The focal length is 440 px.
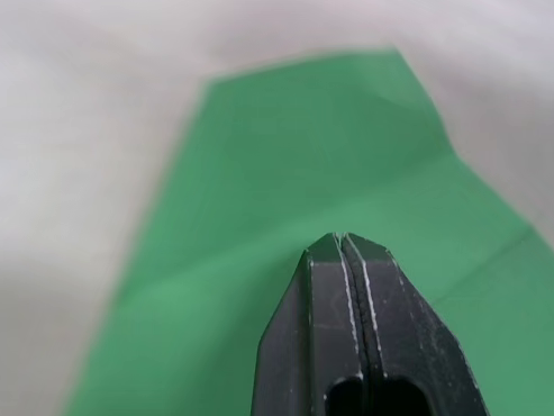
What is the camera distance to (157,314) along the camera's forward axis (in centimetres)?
9.2

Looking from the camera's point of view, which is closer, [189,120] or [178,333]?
[178,333]

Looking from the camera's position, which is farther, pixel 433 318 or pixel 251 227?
pixel 251 227

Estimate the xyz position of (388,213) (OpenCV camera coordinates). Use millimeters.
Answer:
(29, 1, 113)

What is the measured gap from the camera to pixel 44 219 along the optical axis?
0.099 metres

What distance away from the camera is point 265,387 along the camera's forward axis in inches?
2.26

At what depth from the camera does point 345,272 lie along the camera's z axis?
0.234ft

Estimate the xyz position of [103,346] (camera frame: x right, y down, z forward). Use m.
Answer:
(-0.034, 0.027, 0.087)

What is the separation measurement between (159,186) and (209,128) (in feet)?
0.070

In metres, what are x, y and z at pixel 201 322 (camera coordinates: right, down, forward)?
(-0.015, 0.023, 0.091)

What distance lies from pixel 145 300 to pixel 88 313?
0.011 metres

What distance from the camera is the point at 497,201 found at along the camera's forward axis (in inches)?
4.67

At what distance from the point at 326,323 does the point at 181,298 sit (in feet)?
0.134

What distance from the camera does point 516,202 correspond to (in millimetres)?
122

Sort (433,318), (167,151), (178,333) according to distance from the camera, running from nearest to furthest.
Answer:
(433,318), (178,333), (167,151)

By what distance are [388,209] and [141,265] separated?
0.202 ft

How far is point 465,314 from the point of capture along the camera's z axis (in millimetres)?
98

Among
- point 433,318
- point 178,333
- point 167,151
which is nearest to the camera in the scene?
point 433,318

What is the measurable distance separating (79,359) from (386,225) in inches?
2.90

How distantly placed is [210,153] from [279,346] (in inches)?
2.47

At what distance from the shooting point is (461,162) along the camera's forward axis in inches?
4.96

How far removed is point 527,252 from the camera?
0.358 ft

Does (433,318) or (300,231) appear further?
(300,231)
